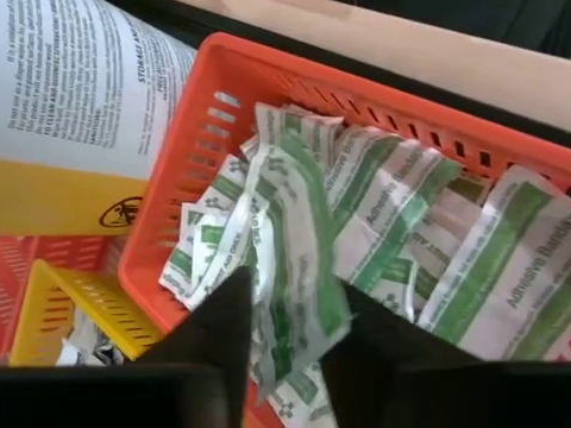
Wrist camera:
need to line up on the yellow basket @ (x=117, y=319), how much each way
(in cm) Number only. Count right and up as positive.
-7.3, -5.6
Find the left/right offset of the green-striped bandage packet @ (x=529, y=278) relative to the tips of the gripper. (in cm) Number only. Count right as positive.
6.0
Gripper frame: the orange basket @ (x=246, y=73)'s up/down offset from the tool axis? (in cm) Number only. Count up as positive.
5.5
Left or right of the gripper: the orange basket @ (x=246, y=73)?
left
